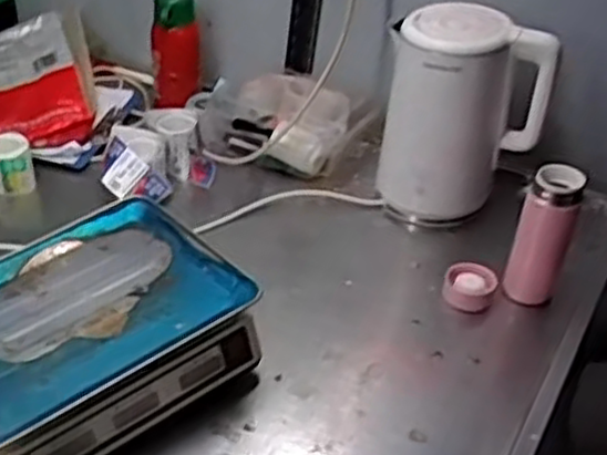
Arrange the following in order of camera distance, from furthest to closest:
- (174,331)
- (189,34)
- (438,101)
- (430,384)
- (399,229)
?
(189,34), (399,229), (438,101), (430,384), (174,331)

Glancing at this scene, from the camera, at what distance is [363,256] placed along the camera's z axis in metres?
1.059

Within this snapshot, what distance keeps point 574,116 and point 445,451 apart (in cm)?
49.0

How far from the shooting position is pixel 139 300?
0.825 meters

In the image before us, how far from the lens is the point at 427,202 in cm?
106.9

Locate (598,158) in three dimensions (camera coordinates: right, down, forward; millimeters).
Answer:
(380, -88, 1132)

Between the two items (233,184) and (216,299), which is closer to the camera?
(216,299)

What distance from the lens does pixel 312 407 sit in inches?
33.31

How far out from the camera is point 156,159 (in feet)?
3.759

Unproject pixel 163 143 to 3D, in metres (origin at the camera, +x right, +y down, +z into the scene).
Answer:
(-0.204, -0.123, 1.161)

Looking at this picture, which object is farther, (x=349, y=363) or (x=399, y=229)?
(x=399, y=229)

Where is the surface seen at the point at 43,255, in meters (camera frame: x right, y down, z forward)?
(-0.293, 0.031, 0.877)

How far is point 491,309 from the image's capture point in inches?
38.22

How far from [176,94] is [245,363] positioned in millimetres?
584

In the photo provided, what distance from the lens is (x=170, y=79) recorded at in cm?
126.4

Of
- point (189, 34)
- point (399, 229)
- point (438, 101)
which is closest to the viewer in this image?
point (438, 101)

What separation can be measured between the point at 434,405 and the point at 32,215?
63.1 cm

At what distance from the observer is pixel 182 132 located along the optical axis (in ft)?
3.820

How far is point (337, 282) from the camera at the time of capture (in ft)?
3.336

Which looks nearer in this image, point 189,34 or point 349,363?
point 349,363

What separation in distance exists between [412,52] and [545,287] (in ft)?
1.025

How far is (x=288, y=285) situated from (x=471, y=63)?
0.330 meters

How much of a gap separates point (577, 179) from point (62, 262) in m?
0.553
